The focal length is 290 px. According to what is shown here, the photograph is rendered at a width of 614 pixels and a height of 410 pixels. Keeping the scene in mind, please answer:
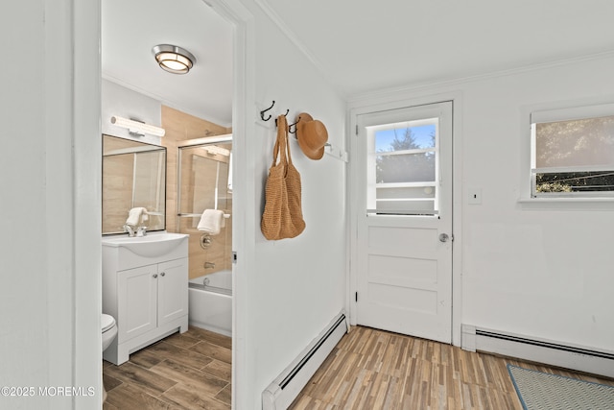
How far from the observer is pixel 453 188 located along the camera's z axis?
2352 millimetres

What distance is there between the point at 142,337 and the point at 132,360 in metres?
0.16

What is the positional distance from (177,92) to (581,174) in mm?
3260

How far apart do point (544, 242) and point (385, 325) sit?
1406 millimetres

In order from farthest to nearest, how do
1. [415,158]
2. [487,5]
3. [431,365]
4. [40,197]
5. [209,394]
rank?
[415,158]
[431,365]
[209,394]
[487,5]
[40,197]

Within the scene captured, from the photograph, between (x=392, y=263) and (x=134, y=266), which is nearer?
(x=134, y=266)

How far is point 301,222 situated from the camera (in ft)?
5.40

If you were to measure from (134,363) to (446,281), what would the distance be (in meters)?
2.46

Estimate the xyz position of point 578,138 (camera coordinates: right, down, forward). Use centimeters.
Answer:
(189, -46, 201)

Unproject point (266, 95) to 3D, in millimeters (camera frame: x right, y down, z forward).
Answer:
(-214, -573, 1515)

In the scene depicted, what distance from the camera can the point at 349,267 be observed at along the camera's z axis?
2.77 meters

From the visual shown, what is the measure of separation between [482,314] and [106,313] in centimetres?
284

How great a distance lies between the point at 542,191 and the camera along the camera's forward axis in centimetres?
212

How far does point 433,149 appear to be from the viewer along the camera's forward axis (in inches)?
96.0

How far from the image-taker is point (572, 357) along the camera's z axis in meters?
2.01

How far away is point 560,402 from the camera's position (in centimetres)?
168

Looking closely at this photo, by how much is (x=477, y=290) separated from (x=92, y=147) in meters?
2.59

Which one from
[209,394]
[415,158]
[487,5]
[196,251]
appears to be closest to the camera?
[487,5]

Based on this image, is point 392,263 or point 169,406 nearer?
point 169,406

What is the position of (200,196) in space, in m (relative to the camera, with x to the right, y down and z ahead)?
(-1.11, -0.09, 3.01)

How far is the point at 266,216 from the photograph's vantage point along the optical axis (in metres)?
1.47

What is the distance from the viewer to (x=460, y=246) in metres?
2.34

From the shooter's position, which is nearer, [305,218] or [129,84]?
[305,218]
